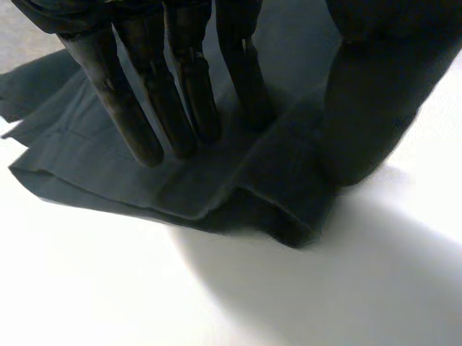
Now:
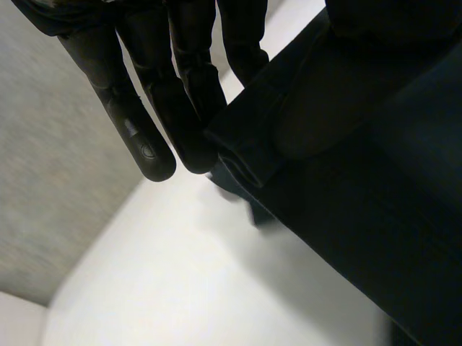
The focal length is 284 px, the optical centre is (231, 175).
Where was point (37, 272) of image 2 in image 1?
out of view
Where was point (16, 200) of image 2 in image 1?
out of view
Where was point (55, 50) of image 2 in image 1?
out of view
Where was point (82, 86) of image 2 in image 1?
out of view
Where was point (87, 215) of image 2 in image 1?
out of view
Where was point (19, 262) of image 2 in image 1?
out of view
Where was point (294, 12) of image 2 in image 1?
out of view
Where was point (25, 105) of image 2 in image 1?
out of view
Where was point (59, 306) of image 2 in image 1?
out of view
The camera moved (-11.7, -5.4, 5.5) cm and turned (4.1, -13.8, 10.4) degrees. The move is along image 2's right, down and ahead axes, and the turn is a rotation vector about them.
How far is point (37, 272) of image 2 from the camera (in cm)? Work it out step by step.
In image 1: out of view, so can't triangulate
Depth ≈ 62.6 cm
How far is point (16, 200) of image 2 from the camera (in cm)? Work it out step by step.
In image 1: out of view, so can't triangulate
Depth ≈ 58.1 cm
